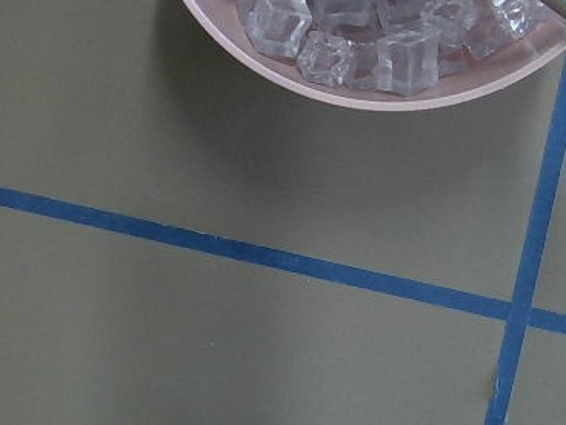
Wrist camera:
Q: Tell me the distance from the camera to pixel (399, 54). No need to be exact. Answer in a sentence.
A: Its depth is about 321mm.
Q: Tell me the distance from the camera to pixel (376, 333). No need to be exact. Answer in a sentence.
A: It's roughly 380mm from the lens.
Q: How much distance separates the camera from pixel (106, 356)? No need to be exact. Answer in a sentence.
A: I'd say 386mm.
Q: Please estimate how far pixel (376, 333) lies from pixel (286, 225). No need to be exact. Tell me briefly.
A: Somewhere around 73mm.
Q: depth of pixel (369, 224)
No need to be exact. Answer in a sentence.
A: Its depth is about 378mm.
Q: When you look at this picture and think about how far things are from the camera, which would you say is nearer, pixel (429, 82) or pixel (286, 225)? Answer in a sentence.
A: It's pixel (429, 82).
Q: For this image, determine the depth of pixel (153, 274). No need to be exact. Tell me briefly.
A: 383mm.
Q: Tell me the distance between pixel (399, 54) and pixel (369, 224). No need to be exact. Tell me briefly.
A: Best guess: 97mm.
